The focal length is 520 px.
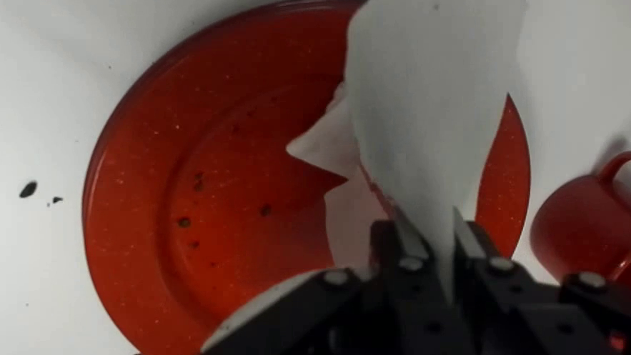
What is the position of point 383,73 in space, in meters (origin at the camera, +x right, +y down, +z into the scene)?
(0.020, -0.031, 0.154)

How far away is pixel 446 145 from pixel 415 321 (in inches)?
2.67

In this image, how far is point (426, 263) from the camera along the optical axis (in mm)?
130

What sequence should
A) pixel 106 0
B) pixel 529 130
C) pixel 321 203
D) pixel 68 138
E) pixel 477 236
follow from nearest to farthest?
pixel 477 236, pixel 106 0, pixel 68 138, pixel 321 203, pixel 529 130

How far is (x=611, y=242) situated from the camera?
32.2 centimetres

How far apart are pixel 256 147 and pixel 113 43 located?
0.289 feet

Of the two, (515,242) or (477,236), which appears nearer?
(477,236)

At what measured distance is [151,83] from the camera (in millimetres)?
255

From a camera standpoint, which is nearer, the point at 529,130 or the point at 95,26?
the point at 95,26

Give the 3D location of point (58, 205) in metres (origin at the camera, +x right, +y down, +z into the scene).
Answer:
(-0.142, 0.016, 0.294)

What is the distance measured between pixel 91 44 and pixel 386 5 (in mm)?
169

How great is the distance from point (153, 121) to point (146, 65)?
0.105 ft

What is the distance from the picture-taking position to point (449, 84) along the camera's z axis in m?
0.153

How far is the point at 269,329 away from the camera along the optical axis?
10.4cm

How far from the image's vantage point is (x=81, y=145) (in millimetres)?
282

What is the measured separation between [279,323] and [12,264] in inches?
10.22

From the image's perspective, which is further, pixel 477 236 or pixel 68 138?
pixel 68 138

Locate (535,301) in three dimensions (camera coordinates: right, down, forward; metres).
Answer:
(0.046, 0.026, 0.110)

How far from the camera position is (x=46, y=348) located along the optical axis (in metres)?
0.335

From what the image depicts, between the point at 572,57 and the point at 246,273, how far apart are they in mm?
244

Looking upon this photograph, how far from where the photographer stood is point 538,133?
0.348 metres

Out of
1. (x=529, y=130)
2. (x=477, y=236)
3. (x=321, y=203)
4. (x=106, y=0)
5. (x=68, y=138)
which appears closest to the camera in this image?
(x=477, y=236)

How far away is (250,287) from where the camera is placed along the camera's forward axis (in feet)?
1.083
